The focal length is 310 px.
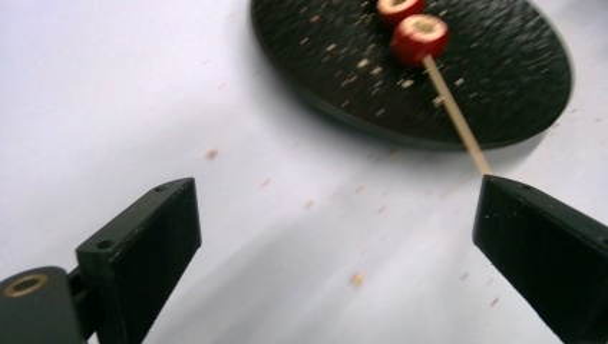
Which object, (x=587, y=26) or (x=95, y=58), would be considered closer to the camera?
(x=95, y=58)

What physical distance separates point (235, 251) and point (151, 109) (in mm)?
94

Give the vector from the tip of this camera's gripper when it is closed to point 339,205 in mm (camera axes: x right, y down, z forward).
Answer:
(7, 9, 39)

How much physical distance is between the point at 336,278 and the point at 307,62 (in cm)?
11.8

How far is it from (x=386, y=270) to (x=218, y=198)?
8.4 centimetres

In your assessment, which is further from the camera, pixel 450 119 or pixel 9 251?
pixel 450 119

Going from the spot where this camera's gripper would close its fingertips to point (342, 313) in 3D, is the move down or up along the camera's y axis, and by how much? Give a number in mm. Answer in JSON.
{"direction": "down", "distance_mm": 51}

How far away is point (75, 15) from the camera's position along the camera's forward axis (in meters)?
0.20

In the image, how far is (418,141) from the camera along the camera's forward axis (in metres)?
0.15

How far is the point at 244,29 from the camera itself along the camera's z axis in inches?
8.40

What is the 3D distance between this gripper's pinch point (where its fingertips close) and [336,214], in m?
0.04

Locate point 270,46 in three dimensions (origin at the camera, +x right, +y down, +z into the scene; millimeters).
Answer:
(-19, -71, 174)

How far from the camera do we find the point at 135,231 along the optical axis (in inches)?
2.54

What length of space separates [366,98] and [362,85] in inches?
0.49

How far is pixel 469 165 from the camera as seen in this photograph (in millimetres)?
174

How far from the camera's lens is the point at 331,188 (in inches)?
6.18

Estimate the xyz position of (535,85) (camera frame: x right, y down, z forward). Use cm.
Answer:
(14.1, -5.3, 18.9)

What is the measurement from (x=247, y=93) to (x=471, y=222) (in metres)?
0.14

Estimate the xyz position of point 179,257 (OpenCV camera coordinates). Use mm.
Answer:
(-33, 23, 83)

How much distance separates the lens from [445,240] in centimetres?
14.9

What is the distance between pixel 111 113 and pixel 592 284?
199mm

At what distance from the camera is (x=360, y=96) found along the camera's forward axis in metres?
0.17

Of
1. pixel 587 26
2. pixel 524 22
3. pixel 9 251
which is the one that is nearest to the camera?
pixel 9 251

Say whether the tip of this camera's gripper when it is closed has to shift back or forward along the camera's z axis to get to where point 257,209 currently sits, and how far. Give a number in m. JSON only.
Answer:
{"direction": "forward", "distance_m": 0.033}

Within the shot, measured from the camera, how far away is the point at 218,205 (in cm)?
14.6

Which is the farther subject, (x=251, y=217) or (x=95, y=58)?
(x=95, y=58)

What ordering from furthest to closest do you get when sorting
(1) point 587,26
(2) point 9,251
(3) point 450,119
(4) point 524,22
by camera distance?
(1) point 587,26 > (4) point 524,22 > (3) point 450,119 > (2) point 9,251
